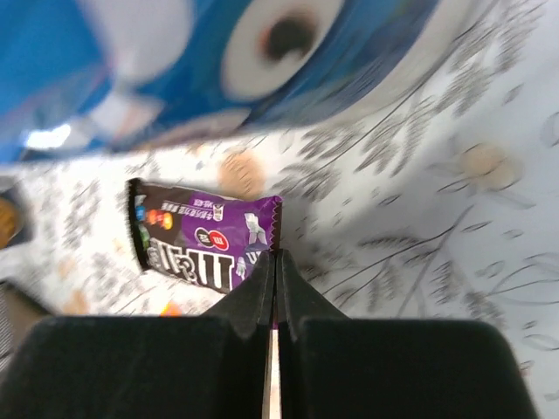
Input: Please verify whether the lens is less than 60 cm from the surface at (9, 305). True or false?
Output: true
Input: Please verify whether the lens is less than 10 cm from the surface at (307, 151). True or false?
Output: false
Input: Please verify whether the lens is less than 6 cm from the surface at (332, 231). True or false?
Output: false
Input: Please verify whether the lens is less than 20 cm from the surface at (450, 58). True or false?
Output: true
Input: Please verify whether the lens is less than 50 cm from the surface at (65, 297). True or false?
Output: true
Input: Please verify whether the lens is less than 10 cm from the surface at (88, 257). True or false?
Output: false
